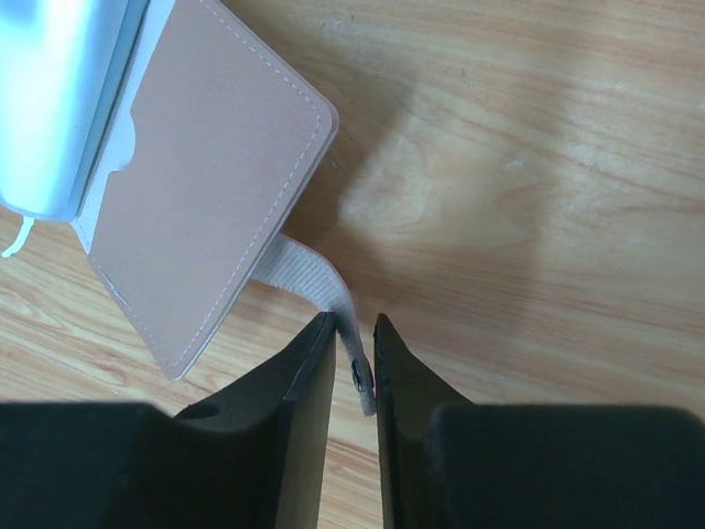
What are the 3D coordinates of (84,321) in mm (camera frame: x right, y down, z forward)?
(-113, 24, 203)

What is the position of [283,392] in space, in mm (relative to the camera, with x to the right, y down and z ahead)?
(-12, 23, 84)

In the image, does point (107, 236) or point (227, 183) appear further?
point (107, 236)

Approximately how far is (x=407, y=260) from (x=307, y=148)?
52 millimetres

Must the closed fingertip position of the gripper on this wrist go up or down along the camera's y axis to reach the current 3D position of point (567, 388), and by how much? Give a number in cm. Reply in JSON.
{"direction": "down", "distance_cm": 2.0}

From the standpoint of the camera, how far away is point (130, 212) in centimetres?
15.1

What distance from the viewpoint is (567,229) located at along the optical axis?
129 mm

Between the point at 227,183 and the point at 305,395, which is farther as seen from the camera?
the point at 227,183

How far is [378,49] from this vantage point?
127mm

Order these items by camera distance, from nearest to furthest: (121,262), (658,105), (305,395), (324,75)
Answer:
(305,395) < (658,105) < (324,75) < (121,262)

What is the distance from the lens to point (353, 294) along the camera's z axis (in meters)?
0.157

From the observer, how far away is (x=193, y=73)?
126mm

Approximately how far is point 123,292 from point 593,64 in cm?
15.5

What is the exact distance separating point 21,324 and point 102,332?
0.047m

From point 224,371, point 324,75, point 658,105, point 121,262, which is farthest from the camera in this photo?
point 224,371

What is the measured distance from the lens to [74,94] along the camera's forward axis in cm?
14.6

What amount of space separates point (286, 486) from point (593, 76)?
0.372 feet

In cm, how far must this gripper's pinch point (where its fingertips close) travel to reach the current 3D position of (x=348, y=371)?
2.8

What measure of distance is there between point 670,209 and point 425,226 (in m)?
0.064

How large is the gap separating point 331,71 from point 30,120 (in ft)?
0.320

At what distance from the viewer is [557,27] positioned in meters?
0.112

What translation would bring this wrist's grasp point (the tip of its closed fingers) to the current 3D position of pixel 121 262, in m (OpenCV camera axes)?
(-0.076, -0.019, 0.009)

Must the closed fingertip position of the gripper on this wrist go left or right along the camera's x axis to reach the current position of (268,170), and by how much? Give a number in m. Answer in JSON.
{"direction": "left", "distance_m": 0.021}

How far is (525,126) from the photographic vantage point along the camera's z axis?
0.401 ft

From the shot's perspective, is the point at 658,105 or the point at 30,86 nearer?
the point at 658,105

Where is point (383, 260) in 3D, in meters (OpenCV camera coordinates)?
(0.010, -0.001, 0.149)

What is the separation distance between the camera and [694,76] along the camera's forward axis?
0.107 metres
